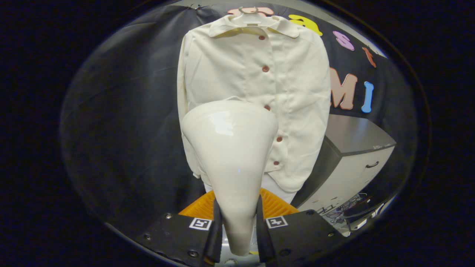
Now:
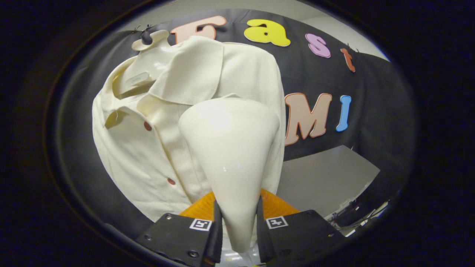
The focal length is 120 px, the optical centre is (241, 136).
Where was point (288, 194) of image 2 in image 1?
[331, 130]
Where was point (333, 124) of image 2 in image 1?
[359, 104]
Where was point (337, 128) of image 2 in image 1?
[362, 108]
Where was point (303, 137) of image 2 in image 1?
[335, 105]
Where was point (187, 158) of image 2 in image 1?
[284, 54]
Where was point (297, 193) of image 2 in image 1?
[337, 131]
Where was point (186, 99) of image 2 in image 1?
[286, 32]
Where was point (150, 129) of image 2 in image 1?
[262, 37]
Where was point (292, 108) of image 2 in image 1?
hidden
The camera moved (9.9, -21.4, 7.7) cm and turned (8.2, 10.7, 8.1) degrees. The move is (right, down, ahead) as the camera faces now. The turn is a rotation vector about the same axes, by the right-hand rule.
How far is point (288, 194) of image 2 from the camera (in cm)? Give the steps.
Match in image 1: (331, 130)
Lens distortion: too large to triangulate
Depth by eye ≈ 30.1 cm
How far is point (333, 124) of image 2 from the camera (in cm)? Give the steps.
Match in image 1: (359, 104)
Lens distortion: too large to triangulate
Depth by eye ≈ 60.3 cm
